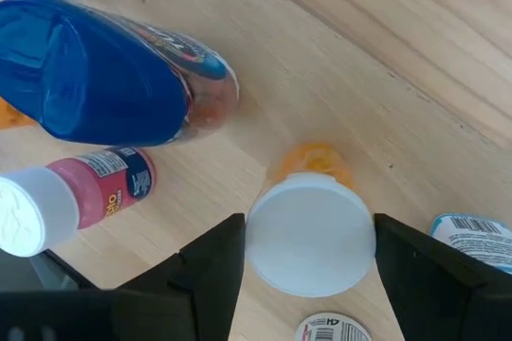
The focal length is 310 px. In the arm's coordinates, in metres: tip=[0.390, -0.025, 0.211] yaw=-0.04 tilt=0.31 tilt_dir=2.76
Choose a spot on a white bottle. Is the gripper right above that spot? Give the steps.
White bottle: at (488, 243)
Spot straight below the gripper: (311, 225)
Gap right in the picture: about 0.069 m
Gap up in the picture: about -0.015 m
Picture right, in the arm's axes = (cos(yaw), sin(yaw)) = (cos(-0.04), sin(-0.04)) = (0.999, -0.040)
Picture up, in the arm's axes = (-sin(yaw), cos(yaw)) = (0.040, 0.999)
Move = gap right * picture right + gap up * picture up = 0.069 * (0.999, -0.040) + (-0.015) * (0.040, 0.999) = (0.068, -0.018) m
Goal = tip + move = (0.390, -0.025) + (0.068, -0.018) = (0.458, -0.043) m
Length of the move = sqrt(0.068^2 + (-0.018)^2) = 0.070 m
Lined up (within 0.02 m)? 0.070 >= 0.02, so no
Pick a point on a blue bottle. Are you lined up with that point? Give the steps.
Blue bottle: at (96, 77)
Spot straight below the gripper: (311, 225)
Gap right in the picture: about -0.060 m
Gap up in the picture: about 0.051 m
Picture right, in the arm's axes = (cos(yaw), sin(yaw)) = (cos(-0.04), sin(-0.04)) = (0.999, -0.040)
Picture up, in the arm's axes = (-sin(yaw), cos(yaw)) = (0.040, 0.999)
Move = gap right * picture right + gap up * picture up = -0.060 * (0.999, -0.040) + 0.051 * (0.040, 0.999) = (-0.058, 0.053) m
Goal = tip + move = (0.390, -0.025) + (-0.058, 0.053) = (0.332, 0.028) m
Length of the move = sqrt((-0.058)^2 + 0.053^2) = 0.079 m
Lined up (within 0.02 m)? 0.079 >= 0.02, so no
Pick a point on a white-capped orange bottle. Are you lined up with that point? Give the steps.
White-capped orange bottle: at (309, 158)
Spot straight below the gripper: (311, 225)
Gap right in the picture: about -0.011 m
Gap up in the picture: about 0.015 m
Picture right, in the arm's axes = (cos(yaw), sin(yaw)) = (cos(-0.04), sin(-0.04)) = (0.999, -0.040)
Picture up, in the arm's axes = (-sin(yaw), cos(yaw)) = (0.040, 0.999)
Move = gap right * picture right + gap up * picture up = -0.011 * (0.999, -0.040) + 0.015 * (0.040, 0.999) = (-0.010, 0.015) m
Goal = tip + move = (0.390, -0.025) + (-0.010, 0.015) = (0.380, -0.010) m
Length of the move = sqrt((-0.010)^2 + 0.015^2) = 0.018 m
Lined up (within 0.02 m)? 0.018 < 0.02, so yes
